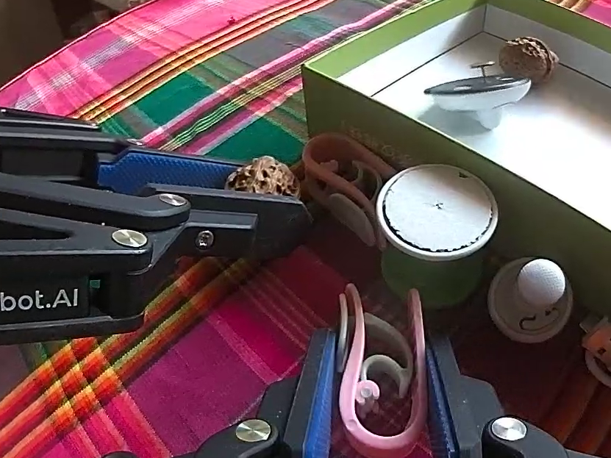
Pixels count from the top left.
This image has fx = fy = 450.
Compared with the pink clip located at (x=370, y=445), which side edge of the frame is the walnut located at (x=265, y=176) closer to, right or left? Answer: left
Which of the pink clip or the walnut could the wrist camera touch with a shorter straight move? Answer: the pink clip
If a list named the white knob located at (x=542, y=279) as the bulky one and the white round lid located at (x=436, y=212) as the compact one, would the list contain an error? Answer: yes
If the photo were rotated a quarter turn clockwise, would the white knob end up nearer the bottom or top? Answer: bottom
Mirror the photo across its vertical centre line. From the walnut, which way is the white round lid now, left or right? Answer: left
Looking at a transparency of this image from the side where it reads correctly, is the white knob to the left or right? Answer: right
